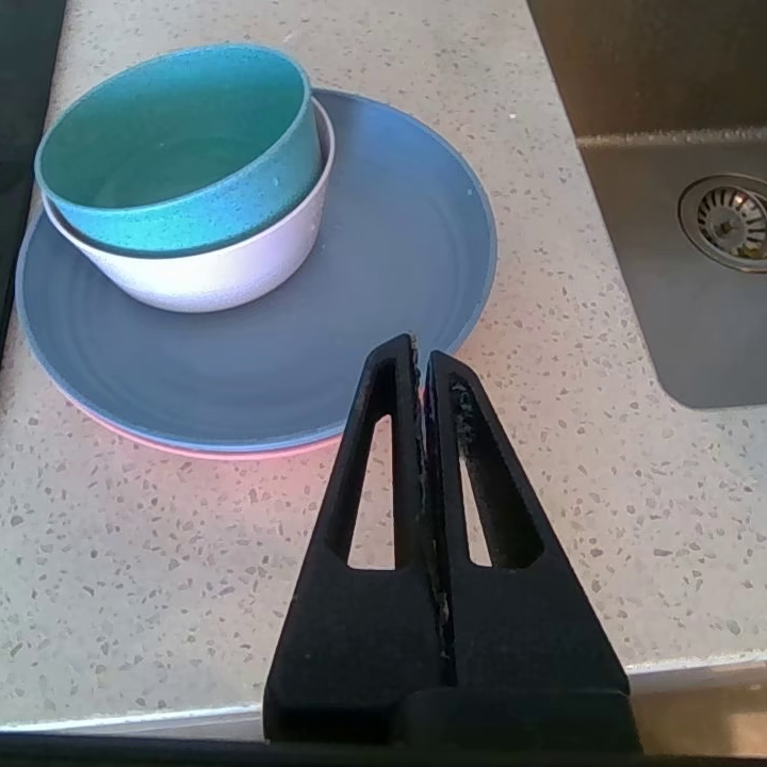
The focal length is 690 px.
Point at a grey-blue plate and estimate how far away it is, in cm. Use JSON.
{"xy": [224, 381], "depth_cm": 29.2}
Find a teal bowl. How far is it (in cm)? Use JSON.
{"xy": [177, 163], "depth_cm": 33.1}
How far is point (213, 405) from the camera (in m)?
0.283
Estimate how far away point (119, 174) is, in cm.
32.2
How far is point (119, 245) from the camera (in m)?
0.271
